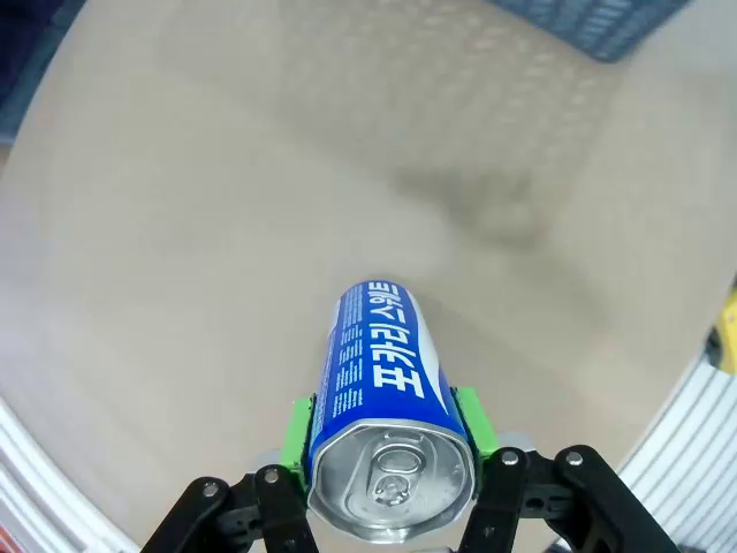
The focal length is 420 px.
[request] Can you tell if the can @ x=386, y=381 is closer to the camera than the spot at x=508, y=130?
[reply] yes
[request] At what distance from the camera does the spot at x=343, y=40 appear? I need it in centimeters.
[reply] 23.9cm
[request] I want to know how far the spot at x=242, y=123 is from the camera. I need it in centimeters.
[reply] 25.3cm
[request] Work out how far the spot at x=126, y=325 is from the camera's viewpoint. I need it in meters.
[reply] 0.280m
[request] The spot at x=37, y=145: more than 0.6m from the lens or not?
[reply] no
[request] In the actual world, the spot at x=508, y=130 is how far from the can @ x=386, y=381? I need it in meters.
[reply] 0.179m
